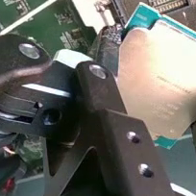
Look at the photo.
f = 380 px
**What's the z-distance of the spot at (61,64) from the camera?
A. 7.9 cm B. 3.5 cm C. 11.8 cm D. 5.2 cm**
C

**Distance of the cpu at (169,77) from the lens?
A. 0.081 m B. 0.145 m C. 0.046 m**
B

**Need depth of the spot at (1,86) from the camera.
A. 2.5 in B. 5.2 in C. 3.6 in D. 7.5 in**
C

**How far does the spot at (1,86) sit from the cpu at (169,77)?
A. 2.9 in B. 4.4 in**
A

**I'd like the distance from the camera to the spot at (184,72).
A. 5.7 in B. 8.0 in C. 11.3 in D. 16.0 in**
A

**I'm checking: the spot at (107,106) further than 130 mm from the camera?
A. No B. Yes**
A

